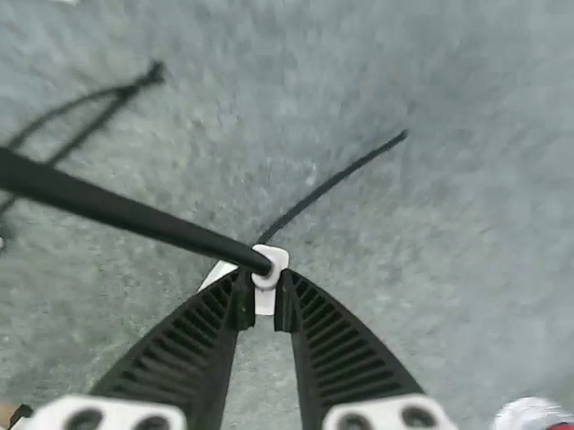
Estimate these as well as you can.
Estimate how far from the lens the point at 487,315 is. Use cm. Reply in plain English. The depth of the point at 487,315 is 32.0 cm.
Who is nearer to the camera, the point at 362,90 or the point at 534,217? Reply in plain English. Between the point at 534,217 and the point at 362,90, the nearer to the camera turns out to be the point at 362,90.
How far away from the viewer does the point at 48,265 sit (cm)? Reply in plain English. The point at 48,265 sits 23.8 cm from the camera.
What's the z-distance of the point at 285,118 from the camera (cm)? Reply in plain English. The point at 285,118 is at a depth of 25.7 cm.
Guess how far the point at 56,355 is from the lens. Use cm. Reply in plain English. In camera coordinates, the point at 56,355 has a depth of 24.8 cm.
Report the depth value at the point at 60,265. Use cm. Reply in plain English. The distance from the camera to the point at 60,265 comes out to 23.9 cm.
